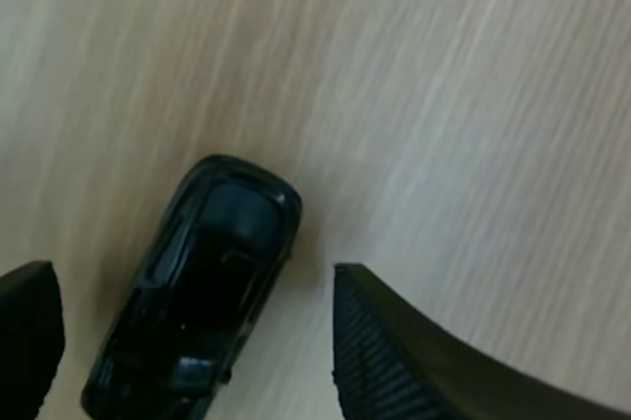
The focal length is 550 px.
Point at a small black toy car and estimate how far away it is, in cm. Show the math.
Position in the image: (195, 321)
Edge pixels: (137, 277), (250, 331)
Apparent size = √((250 - 137)² + (331 - 277)²) = 125 px
True size ≈ 2.7 cm
Distance = focal length × true size / apparent size = 550 × 2.7 / 125 = 11.9 cm
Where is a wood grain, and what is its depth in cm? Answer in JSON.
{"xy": [442, 0], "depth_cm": 13.1}
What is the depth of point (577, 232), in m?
0.141
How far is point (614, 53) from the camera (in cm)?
13.7
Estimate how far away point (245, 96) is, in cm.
13.0
